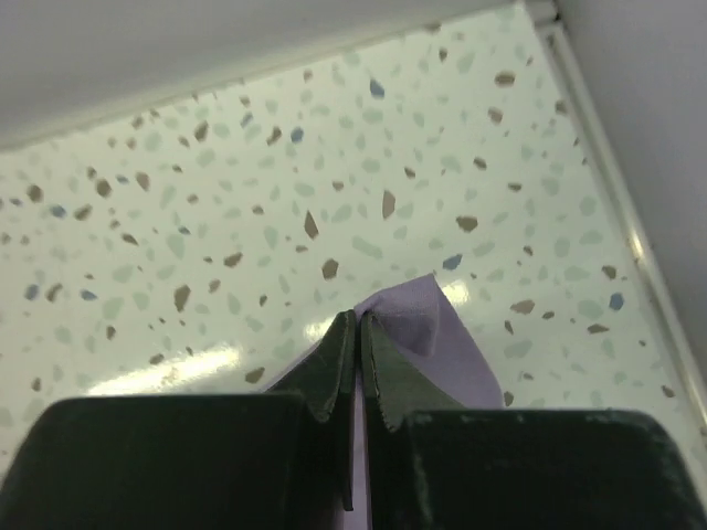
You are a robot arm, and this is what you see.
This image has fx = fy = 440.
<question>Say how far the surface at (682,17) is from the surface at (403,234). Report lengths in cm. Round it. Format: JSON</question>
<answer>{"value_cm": 27}</answer>
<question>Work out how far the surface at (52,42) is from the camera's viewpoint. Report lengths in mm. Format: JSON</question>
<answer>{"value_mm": 369}</answer>
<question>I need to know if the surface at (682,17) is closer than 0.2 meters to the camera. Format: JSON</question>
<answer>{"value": false}</answer>
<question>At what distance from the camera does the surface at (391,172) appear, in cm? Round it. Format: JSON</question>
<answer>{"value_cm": 40}</answer>
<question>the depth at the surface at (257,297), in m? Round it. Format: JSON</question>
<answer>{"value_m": 0.39}</answer>
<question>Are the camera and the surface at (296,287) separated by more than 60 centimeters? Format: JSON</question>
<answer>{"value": false}</answer>
